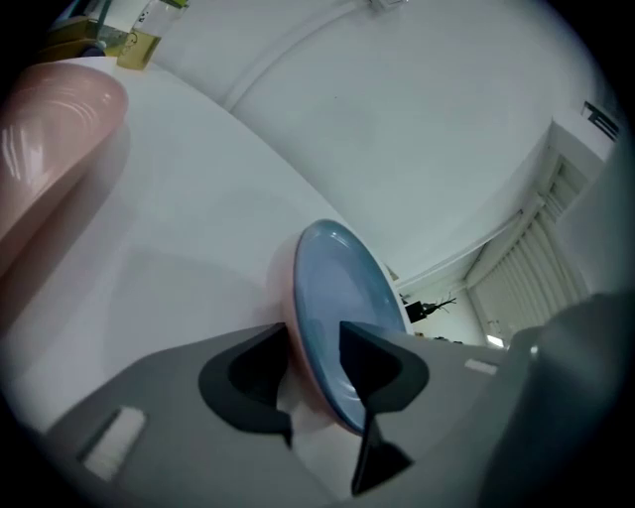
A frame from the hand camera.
The distance from the camera to the point at (422, 269) is 1.349 meters.
The distance from the camera to the point at (402, 265) is 1.157 meters.
The distance from the camera to the point at (370, 218) is 0.657 meters.
The distance from the camera to the point at (423, 207) is 0.645 meters.
The distance from the camera to the point at (278, 146) is 0.365 meters.
The distance from the camera to the point at (252, 200) is 0.186 meters.
The depth of the point at (192, 146) is 0.132 meters.
A string stretched from the point at (370, 218) to the point at (278, 146) would measure 0.483 meters.
